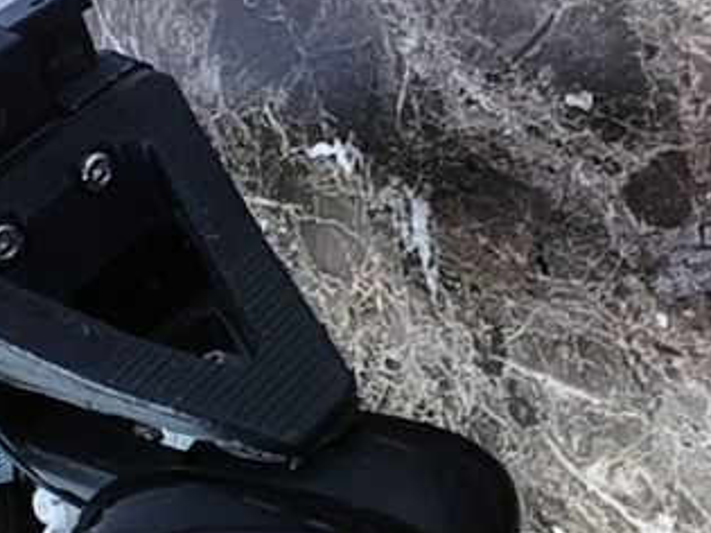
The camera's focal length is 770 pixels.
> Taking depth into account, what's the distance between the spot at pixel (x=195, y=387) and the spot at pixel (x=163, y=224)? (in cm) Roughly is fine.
4 cm
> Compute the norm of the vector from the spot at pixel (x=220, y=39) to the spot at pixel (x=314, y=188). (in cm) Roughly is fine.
9 cm
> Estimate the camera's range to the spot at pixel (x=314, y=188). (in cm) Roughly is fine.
26 cm
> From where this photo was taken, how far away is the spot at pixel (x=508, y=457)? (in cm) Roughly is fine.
19 cm
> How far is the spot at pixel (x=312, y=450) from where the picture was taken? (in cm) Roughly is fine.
10 cm
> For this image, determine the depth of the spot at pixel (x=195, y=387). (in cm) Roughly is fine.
11 cm
